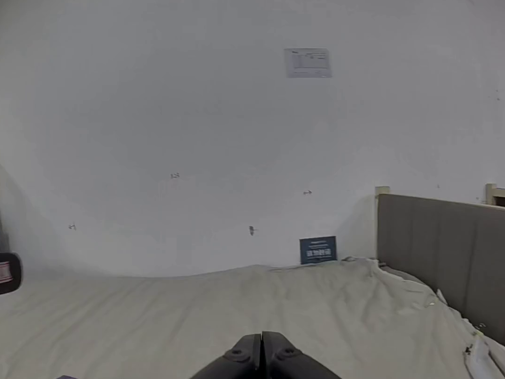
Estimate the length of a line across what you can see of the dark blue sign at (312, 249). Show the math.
Physical span ≈ 17.4 cm
Edge pixels: (300, 251), (335, 248)
Span in pixels = √((335 - 300)² + (251 - 248)²) = 35 px
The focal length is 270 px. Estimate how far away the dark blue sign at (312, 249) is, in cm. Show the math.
Depth = focal length · physical span / span in pixels = 270 · 17.4 / 35 = 134.2 cm
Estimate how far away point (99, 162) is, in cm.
115.3
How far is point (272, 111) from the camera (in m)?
1.16
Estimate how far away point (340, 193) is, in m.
1.22
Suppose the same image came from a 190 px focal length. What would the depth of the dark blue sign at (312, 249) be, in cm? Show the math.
Depth = focal length · physical span / span in pixels = 190 · 17.4 / 35 = 94.5 cm
